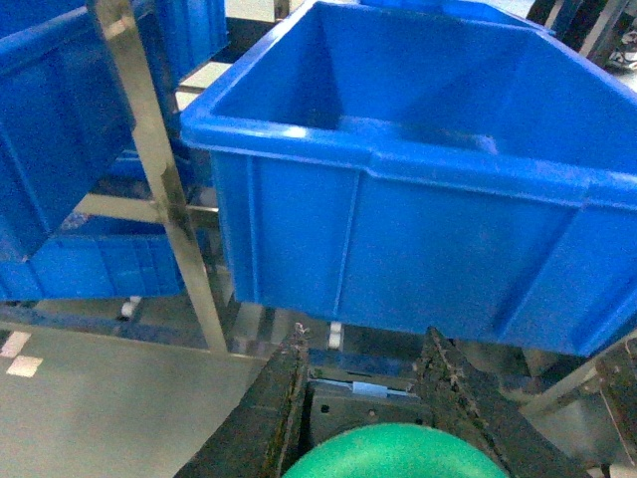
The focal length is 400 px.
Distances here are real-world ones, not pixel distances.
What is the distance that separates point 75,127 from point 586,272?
48.4cm

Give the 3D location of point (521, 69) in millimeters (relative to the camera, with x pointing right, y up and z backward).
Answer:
(303, 276, -611)

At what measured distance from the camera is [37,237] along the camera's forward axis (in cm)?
38.1

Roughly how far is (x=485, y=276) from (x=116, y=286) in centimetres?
78.0

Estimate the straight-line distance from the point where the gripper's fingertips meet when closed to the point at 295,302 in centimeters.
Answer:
23.8

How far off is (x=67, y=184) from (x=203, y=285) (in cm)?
24.5

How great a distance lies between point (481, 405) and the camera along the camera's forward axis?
0.232 ft

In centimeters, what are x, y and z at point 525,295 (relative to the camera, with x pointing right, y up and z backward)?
(14.6, -3.4, -29.0)

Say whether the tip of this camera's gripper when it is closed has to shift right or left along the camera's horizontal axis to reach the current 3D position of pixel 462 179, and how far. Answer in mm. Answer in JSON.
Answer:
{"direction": "right", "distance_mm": 68}

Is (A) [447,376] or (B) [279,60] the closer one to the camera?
(A) [447,376]

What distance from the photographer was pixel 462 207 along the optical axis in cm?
24.7

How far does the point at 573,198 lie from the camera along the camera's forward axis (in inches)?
8.80

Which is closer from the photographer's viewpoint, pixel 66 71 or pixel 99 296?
pixel 66 71

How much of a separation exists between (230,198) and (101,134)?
29.1 centimetres

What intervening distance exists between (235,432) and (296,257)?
0.774 ft

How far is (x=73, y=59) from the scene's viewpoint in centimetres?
39.8

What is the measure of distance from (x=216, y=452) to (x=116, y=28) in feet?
1.191

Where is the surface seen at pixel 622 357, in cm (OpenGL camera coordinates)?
(51.8, -18.9, -69.0)

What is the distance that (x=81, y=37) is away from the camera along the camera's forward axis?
0.407 metres

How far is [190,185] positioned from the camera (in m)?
0.467

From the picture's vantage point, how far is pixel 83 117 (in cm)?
42.7

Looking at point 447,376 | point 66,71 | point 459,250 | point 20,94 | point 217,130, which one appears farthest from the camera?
point 66,71

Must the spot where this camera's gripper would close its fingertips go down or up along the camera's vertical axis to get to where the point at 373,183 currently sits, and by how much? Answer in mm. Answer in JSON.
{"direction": "up", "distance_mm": 62}

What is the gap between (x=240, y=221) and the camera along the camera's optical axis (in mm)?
285

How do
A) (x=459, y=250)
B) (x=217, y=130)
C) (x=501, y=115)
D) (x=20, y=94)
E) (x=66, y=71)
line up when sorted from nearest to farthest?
(x=217, y=130)
(x=459, y=250)
(x=20, y=94)
(x=66, y=71)
(x=501, y=115)

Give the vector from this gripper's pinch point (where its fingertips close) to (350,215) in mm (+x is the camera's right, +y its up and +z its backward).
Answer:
(8, 44, -161)

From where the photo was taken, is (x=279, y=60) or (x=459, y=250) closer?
(x=459, y=250)
